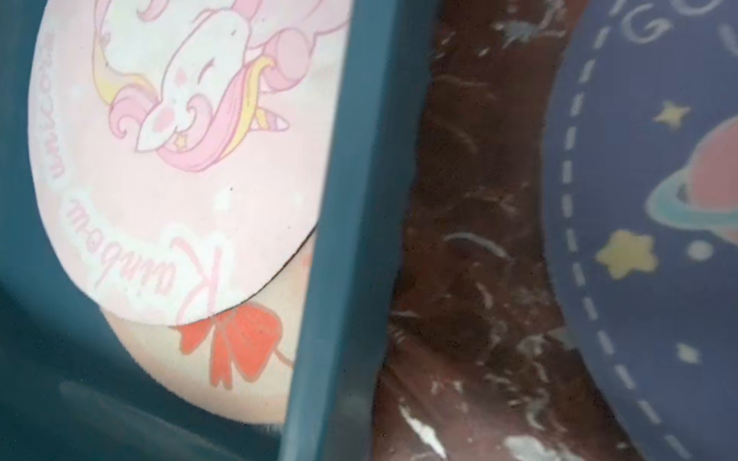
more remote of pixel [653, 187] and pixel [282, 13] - Pixel [282, 13].
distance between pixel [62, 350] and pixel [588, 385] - 19.5 cm.
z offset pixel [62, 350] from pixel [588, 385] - 6.4 cm.
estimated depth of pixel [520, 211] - 14.6 cm.
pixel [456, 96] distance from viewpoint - 15.3 cm.
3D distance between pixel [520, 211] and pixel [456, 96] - 3.5 cm.
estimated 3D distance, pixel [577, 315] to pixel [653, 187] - 3.3 cm.
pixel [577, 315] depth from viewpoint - 13.8 cm.
